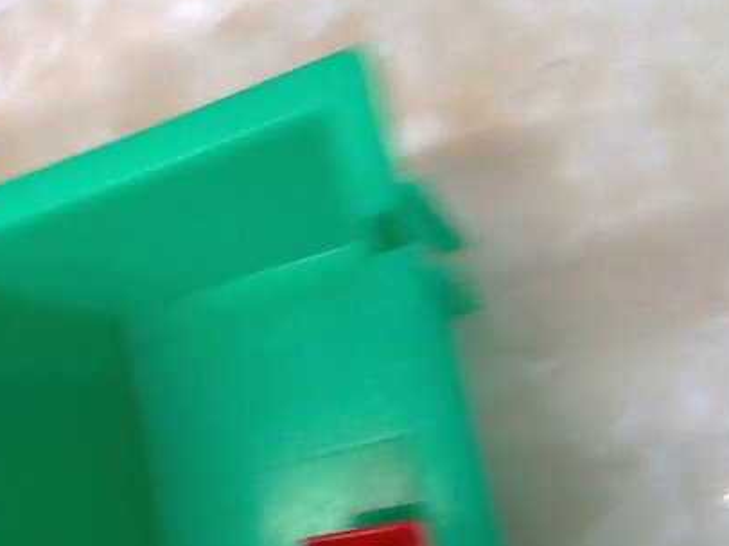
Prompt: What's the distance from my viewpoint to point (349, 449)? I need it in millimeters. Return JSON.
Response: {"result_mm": 194}

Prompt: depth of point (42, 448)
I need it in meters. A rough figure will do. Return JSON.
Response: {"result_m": 0.18}

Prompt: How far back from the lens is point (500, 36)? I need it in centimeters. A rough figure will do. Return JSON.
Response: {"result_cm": 20}

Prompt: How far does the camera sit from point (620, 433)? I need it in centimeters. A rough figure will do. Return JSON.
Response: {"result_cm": 17}

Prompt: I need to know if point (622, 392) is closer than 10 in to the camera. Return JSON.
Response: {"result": true}

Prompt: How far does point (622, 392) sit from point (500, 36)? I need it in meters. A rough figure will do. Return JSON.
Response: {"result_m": 0.10}

